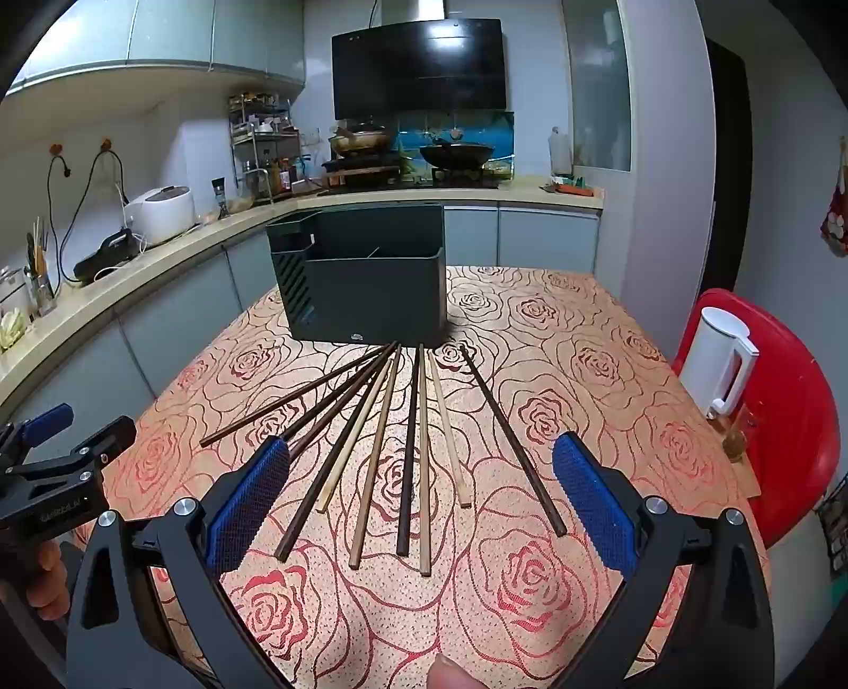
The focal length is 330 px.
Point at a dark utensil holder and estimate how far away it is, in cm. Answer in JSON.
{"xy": [358, 273], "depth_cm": 35.7}
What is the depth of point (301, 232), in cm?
34.4
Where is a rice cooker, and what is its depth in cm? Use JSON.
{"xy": [160, 213], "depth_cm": 79.6}
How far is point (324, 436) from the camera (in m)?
0.279
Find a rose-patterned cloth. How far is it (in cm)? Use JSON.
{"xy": [510, 601], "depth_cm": 15.0}
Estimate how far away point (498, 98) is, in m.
1.164
